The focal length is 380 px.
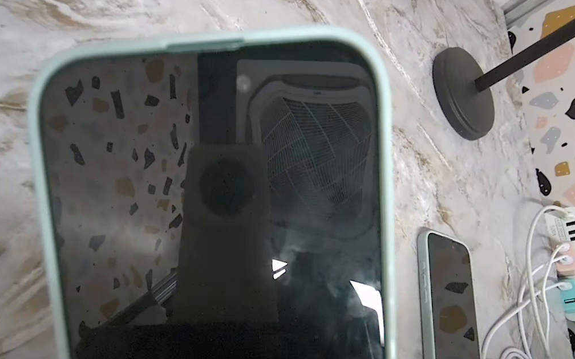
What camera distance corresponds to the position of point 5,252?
0.17 metres

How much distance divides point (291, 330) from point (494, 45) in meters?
0.69

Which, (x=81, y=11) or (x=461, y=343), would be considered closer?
(x=81, y=11)

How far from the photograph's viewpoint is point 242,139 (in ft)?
0.26

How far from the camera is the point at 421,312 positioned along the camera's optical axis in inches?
14.12

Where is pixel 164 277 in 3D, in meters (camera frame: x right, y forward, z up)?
(-0.026, 0.074, -0.019)

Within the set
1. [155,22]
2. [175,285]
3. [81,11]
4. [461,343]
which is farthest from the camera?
[461,343]

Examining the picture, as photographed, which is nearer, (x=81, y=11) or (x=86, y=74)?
(x=86, y=74)

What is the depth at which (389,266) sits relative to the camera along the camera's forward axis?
8.1 centimetres

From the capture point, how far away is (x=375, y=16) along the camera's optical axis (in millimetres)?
455

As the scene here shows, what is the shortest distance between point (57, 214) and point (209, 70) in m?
0.04

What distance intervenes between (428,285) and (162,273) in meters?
0.34

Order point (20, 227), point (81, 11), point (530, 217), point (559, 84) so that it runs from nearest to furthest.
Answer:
point (20, 227)
point (81, 11)
point (530, 217)
point (559, 84)

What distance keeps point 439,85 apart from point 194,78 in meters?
0.47

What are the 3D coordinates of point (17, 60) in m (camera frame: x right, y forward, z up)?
(-0.146, 0.199, 0.060)

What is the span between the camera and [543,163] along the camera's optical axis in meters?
0.70

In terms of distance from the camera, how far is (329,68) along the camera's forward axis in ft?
0.27

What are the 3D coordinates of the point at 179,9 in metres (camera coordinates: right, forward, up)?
(-0.078, 0.283, 0.111)

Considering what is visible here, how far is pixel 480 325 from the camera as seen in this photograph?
1.381 feet

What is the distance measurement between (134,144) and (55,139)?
16 millimetres

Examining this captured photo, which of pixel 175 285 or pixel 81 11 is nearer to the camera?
pixel 175 285

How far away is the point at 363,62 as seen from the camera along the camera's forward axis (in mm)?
82

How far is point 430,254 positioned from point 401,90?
0.17 metres
